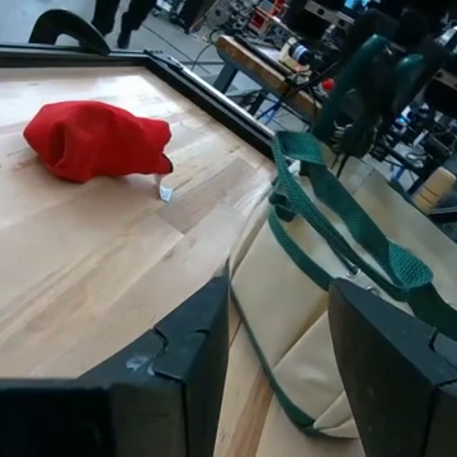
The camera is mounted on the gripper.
Query: Is the fingertip distance to the red glove located at x=97, y=137 shorter than 590 mm?
Result: yes
